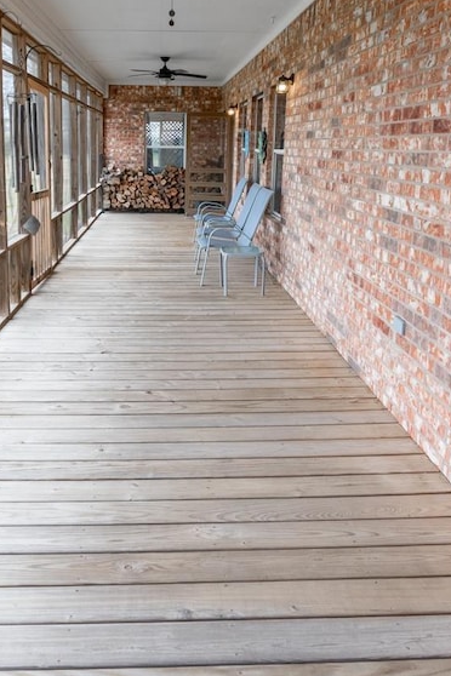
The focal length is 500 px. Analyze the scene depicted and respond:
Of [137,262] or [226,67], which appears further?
[226,67]

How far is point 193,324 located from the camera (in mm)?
4003

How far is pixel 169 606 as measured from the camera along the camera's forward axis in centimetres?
171

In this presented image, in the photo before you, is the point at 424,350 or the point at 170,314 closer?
the point at 424,350

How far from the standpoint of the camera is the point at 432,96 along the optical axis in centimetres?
225

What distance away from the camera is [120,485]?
2206mm

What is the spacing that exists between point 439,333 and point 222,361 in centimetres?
142

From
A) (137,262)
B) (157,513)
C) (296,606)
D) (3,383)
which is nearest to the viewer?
(296,606)

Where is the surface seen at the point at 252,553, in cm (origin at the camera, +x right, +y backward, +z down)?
(8, -193, 71)

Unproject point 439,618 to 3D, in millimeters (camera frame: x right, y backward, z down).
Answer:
(620, -1774, 803)

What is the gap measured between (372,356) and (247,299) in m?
1.82

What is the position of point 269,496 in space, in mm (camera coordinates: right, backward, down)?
(162, -2210, 605)

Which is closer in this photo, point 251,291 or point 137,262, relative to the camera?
point 251,291

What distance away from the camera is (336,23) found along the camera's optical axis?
11.0ft

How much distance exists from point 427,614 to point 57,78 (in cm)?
589

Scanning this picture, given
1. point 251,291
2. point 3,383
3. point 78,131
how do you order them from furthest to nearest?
point 78,131, point 251,291, point 3,383

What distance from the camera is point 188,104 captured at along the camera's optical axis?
391 inches

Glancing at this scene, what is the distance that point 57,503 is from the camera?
208 centimetres

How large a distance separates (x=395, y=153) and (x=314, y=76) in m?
1.75

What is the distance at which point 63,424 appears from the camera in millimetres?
2588

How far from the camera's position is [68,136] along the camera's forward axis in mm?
6694

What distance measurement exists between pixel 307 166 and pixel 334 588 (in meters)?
3.27

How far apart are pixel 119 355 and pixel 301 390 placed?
1193 mm
